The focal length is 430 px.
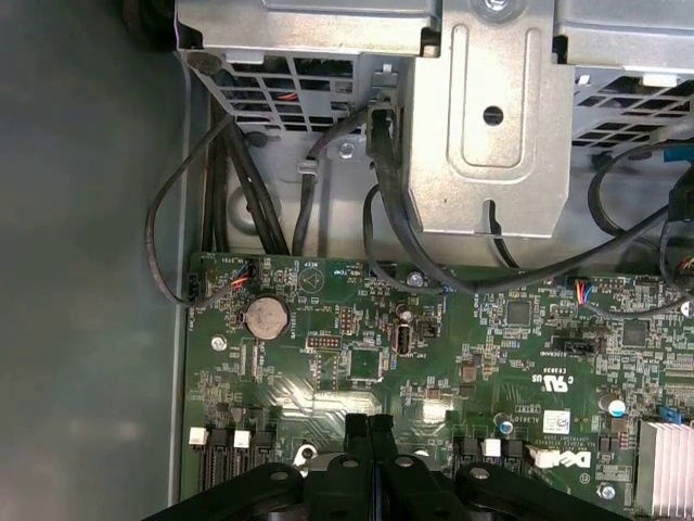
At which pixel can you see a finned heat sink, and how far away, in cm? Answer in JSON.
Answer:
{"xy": [664, 462], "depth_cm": 20.1}

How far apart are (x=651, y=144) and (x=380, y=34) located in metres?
0.14

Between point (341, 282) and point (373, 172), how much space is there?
60mm

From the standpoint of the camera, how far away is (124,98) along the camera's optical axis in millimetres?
145

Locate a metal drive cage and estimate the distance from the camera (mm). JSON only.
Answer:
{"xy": [488, 131], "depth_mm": 128}

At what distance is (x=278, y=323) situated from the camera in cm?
20.5

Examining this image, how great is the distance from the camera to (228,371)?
0.21 m

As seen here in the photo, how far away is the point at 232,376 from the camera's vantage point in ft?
0.69

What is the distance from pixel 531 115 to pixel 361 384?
5.56 inches

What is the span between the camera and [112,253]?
0.14m

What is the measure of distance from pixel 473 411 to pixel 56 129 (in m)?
0.20

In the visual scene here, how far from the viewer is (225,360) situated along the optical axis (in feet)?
0.69

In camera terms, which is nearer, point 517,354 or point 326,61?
point 326,61

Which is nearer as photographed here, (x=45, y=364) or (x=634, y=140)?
(x=45, y=364)

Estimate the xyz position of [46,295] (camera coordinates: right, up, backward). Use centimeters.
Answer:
(-7.5, -0.8, -10.7)

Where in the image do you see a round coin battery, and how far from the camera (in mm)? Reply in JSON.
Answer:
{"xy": [265, 316], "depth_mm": 205}

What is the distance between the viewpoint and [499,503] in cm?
10.0

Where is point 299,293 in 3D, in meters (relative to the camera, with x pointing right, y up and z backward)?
(-0.022, -0.014, -0.211)

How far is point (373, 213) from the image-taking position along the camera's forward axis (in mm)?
224

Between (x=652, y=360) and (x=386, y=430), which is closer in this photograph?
(x=386, y=430)
